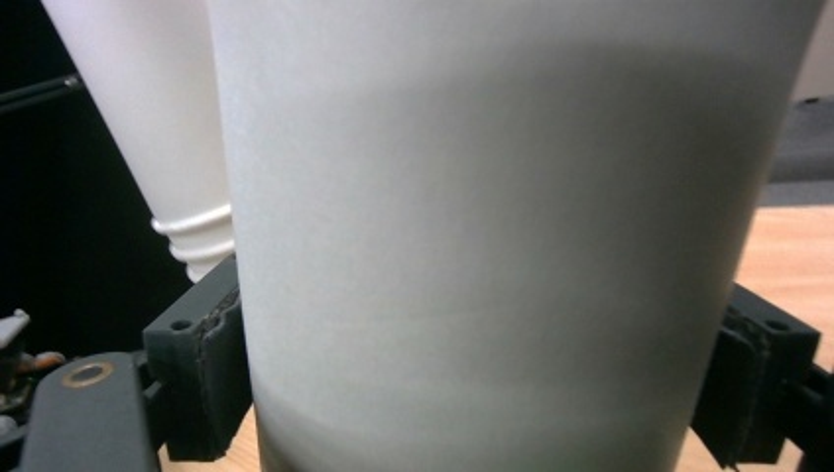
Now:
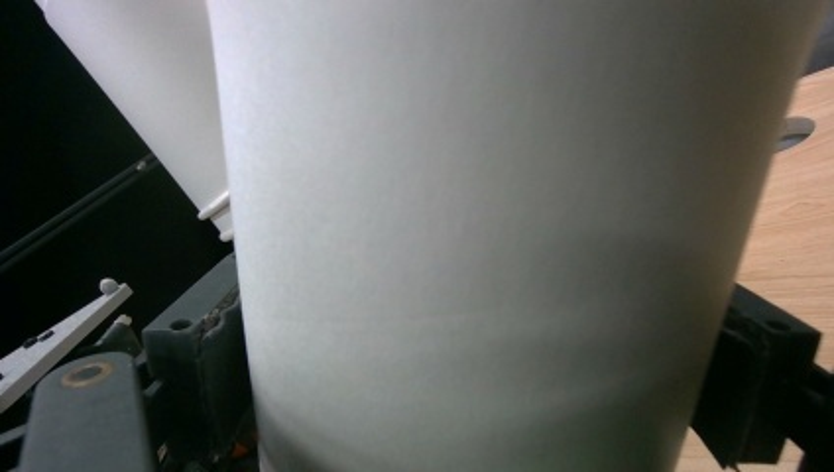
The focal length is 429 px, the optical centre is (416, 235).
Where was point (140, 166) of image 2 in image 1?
[70, 81]
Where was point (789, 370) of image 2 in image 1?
on the gripper
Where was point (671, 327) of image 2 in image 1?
on the gripper
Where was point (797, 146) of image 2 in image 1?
hidden
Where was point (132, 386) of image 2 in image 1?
on the gripper
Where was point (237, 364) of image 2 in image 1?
on the gripper
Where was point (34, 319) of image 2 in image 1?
out of view
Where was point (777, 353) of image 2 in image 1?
on the gripper
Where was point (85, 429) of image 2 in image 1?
on the gripper
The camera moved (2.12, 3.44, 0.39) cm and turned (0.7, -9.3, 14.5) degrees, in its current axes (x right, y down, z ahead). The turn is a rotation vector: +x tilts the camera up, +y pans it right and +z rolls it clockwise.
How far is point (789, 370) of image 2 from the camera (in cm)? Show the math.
Match in image 1: it moves with the camera, so can't triangulate
Depth by eye ≈ 6.3 cm
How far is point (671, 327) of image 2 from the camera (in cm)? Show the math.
Match in image 1: it moves with the camera, so can't triangulate
Depth by eye ≈ 5.8 cm
